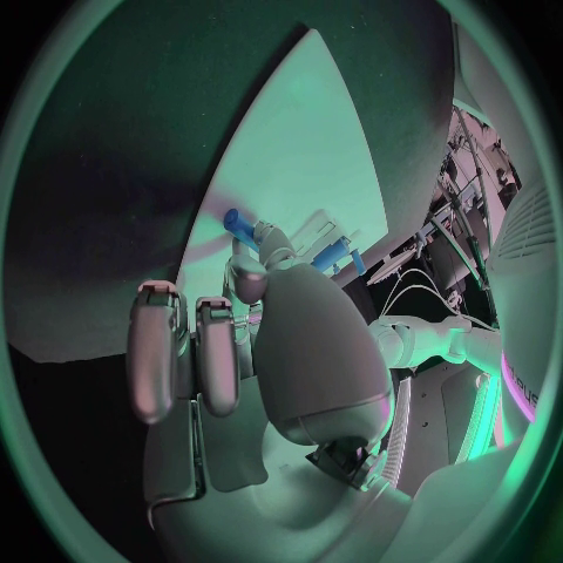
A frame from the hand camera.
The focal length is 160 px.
The camera's distance to the small blue peg at <241, 222> comes out to 4.6 inches.
Measured from the camera, the farther of the spot at pixel <399, 160> and the spot at pixel <351, 120> is the spot at pixel <399, 160>.
The depth of the spot at pixel <310, 233> is 6.7 inches.
The extra depth of the spot at pixel <189, 284> over the spot at pixel <221, 182> is 3.0 inches.
